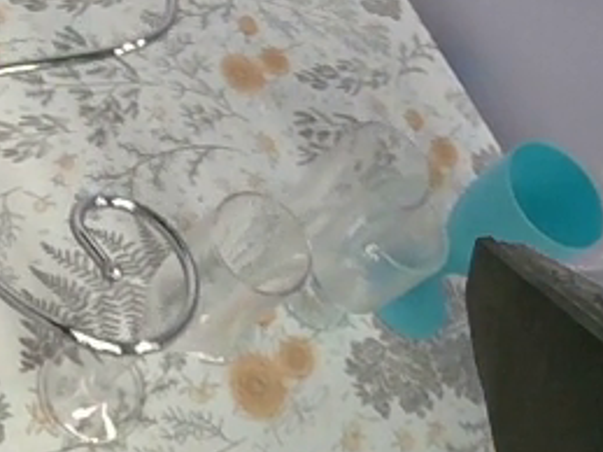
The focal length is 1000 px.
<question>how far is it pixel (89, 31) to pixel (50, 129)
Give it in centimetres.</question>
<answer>10.2 cm</answer>
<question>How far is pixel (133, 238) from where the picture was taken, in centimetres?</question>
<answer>68.3 cm</answer>
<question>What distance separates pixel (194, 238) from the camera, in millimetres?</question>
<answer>706 mm</answer>
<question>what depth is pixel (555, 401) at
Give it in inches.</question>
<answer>4.7 in</answer>
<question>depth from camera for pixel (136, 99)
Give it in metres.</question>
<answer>0.742 m</answer>
